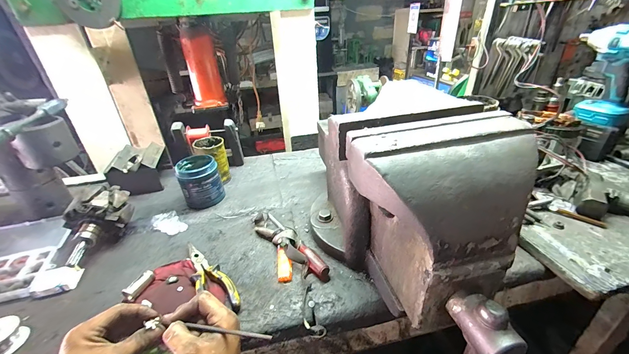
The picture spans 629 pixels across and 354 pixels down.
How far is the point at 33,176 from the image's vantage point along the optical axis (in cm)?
57.6

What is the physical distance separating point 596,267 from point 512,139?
1.083 feet

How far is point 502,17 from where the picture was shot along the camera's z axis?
0.745 meters

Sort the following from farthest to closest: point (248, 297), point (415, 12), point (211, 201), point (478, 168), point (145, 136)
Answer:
point (415, 12) → point (145, 136) → point (211, 201) → point (248, 297) → point (478, 168)

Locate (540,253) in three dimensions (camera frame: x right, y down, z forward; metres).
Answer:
(0.383, 0.131, 0.466)

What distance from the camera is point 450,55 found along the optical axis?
26.84 inches

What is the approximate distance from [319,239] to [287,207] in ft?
0.551

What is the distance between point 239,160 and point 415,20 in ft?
5.389

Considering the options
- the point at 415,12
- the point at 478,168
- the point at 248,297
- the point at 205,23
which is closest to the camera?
the point at 478,168

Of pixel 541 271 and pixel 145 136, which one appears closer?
pixel 541 271

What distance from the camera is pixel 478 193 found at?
0.257 m

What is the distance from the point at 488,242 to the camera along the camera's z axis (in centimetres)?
26.8

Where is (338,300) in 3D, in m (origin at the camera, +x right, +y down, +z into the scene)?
(0.037, 0.192, 0.425)

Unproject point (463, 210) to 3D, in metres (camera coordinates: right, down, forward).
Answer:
(0.137, 0.031, 0.254)

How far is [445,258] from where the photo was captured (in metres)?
0.263

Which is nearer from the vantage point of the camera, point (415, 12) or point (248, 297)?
point (248, 297)

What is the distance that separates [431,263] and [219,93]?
3.232 feet

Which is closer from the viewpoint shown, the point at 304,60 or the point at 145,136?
the point at 304,60

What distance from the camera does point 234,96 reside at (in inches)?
43.95

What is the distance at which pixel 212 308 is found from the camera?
35.1 cm

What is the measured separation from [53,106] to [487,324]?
0.843 m

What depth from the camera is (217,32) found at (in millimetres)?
985

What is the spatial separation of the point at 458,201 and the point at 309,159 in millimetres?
640
